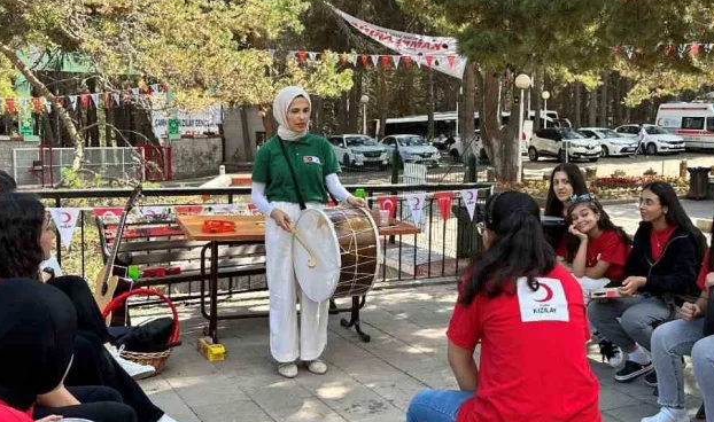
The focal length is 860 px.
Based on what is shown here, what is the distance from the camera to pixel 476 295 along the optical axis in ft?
9.85

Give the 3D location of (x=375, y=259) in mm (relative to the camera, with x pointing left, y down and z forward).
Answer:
(-143, 358, 6303)

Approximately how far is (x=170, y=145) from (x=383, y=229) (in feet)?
79.7

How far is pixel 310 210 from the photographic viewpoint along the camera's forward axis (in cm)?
573

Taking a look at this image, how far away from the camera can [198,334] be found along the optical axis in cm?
689

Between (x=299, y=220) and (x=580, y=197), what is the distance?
1892mm

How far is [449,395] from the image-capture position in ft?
10.6

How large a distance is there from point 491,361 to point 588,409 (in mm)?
365

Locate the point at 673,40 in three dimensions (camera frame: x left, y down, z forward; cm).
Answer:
(-343, -185, 911)

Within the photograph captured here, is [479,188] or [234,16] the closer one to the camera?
[479,188]

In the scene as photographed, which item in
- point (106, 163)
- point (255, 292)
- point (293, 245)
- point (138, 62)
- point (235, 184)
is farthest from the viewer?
point (106, 163)

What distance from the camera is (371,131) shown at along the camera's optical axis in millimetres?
49150

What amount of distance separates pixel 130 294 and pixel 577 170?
3.18 m

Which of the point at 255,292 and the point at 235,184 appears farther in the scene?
the point at 235,184

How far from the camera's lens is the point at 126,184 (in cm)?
1683

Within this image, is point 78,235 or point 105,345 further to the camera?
point 78,235

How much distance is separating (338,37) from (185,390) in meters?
19.9

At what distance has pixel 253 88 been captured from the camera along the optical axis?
47.2 feet

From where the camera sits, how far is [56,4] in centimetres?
1185

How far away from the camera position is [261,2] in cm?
1501

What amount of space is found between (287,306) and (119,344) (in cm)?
109

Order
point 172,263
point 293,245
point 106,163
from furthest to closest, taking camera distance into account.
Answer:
point 106,163 → point 172,263 → point 293,245

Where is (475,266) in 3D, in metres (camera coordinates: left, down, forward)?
(-0.43, 0.20, 3.04)
